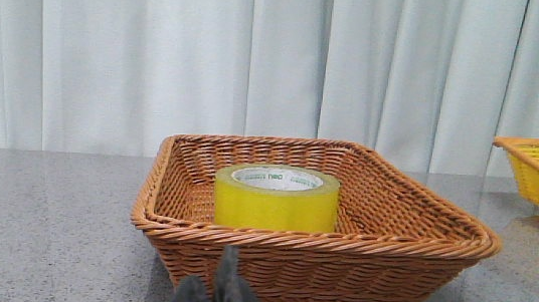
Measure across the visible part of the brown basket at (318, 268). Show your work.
Actual size ≈ 23.7 cm
Edge pixels: (132, 213), (492, 232)
Size in pixels = √((492 − 132)² + (232 − 213)²) = 361 px
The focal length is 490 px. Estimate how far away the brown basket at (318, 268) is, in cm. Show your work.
Distance from the camera = focal length × actual size / size in pixels = 490 × 23.7 / 361 = 32.2 cm
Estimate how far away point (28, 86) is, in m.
0.74
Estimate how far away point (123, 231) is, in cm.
46.9
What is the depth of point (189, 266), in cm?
31.8
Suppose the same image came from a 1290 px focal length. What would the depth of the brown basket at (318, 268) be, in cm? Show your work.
Distance from the camera = focal length × actual size / size in pixels = 1290 × 23.7 / 361 = 84.7 cm
